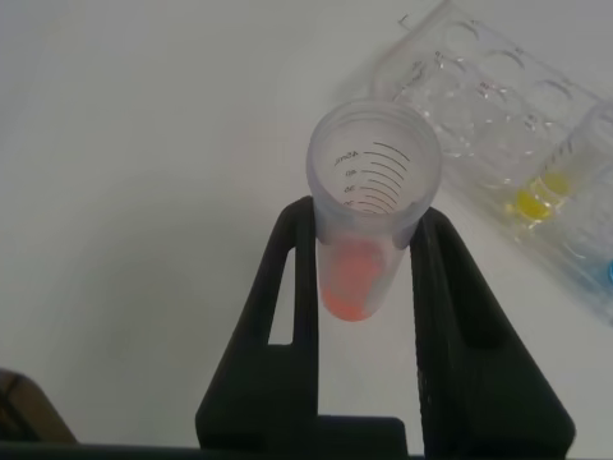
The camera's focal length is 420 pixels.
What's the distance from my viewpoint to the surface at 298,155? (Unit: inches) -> 13.2 inches or so.
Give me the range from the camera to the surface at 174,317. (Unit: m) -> Close to 0.306 meters.
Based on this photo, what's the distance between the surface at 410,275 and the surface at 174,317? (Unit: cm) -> Around 17.4 centimeters.
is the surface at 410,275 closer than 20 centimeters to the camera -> Nope.
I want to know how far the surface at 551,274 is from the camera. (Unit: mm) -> Somewhere near 283 millimeters.
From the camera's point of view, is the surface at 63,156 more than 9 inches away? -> Yep.
